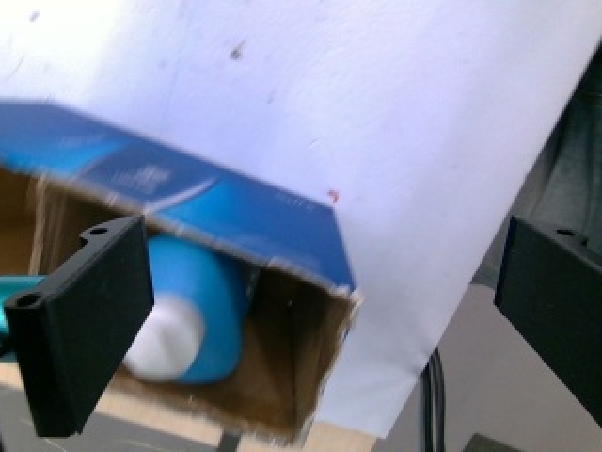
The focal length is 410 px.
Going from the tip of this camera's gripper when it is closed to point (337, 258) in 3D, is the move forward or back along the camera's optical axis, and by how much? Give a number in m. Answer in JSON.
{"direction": "forward", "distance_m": 0.113}

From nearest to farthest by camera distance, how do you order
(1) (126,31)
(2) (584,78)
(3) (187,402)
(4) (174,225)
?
1. (4) (174,225)
2. (3) (187,402)
3. (1) (126,31)
4. (2) (584,78)

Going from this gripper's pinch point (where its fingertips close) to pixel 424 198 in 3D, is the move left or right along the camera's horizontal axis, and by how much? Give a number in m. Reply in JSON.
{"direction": "right", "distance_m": 0.098}

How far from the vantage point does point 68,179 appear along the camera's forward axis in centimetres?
17.9

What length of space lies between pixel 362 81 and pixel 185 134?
147 mm

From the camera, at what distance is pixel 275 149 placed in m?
0.334

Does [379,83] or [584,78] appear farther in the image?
[584,78]

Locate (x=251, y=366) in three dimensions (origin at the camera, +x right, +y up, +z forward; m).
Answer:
(-0.033, -0.092, 0.267)

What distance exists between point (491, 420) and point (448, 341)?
0.314 m

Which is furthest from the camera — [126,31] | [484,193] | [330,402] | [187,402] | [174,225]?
[330,402]

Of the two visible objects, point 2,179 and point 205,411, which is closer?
point 205,411

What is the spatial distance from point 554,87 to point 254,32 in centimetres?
23.8

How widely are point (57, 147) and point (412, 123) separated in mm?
253

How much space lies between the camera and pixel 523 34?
31.4cm

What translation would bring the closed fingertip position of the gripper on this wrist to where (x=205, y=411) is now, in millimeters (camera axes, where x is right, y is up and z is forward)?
(-57, -93, 105)

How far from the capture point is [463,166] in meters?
0.342

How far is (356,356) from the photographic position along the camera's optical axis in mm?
390

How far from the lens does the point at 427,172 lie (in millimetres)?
343

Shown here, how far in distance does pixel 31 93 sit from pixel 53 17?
0.061m

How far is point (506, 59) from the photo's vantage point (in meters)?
0.319

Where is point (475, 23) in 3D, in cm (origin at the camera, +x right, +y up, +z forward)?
(13.1, 15.3, 31.1)

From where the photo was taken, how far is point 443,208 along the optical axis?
13.84 inches

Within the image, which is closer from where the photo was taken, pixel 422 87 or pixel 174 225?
pixel 174 225

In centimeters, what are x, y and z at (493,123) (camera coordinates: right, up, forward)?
(15.5, 8.3, 33.2)

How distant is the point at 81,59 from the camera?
1.020 ft

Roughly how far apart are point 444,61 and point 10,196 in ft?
1.184

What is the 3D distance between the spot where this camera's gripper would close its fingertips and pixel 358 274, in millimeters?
259
